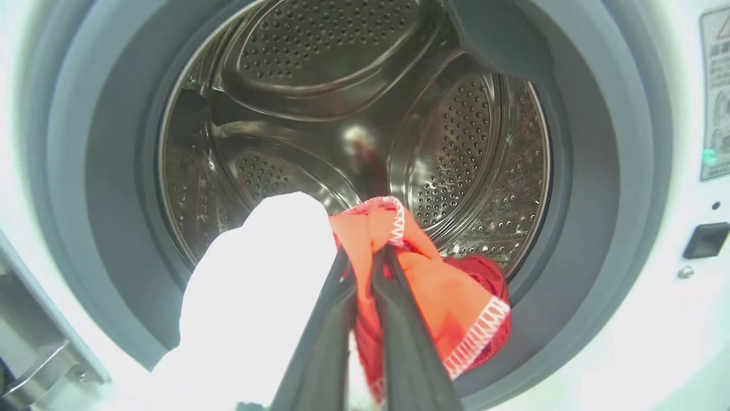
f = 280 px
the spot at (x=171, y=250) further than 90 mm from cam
Yep.
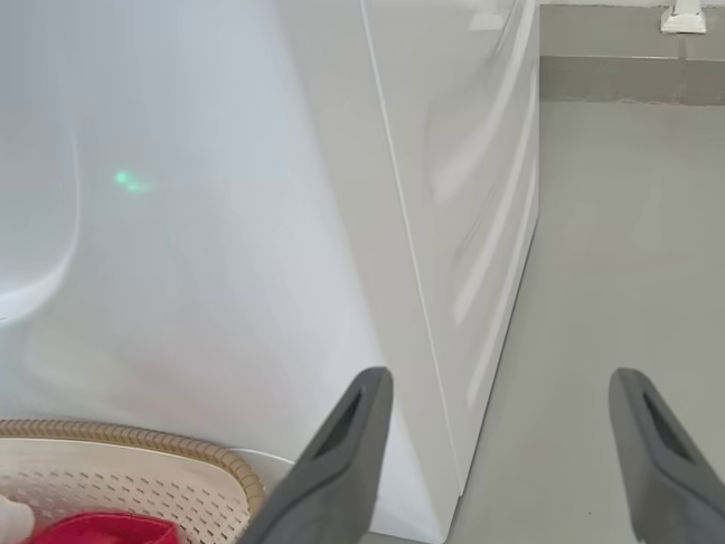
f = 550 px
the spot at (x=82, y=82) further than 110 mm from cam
Yep.
